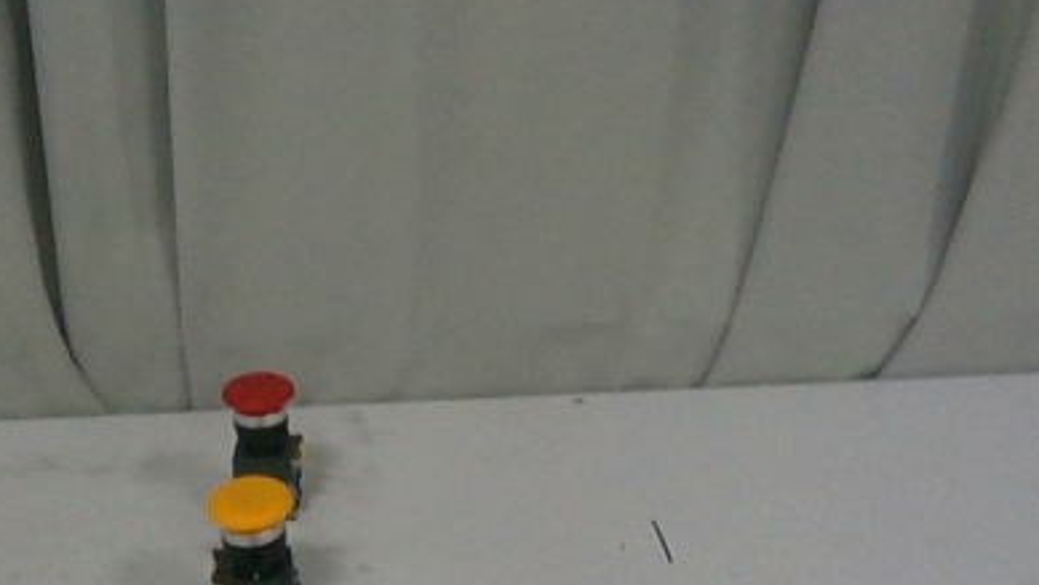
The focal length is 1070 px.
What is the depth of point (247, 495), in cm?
46.5
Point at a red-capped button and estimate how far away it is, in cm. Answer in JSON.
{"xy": [252, 394], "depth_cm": 55.5}
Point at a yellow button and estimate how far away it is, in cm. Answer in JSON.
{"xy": [252, 503], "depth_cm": 46.1}
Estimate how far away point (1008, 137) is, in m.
0.582
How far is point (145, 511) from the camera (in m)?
0.595
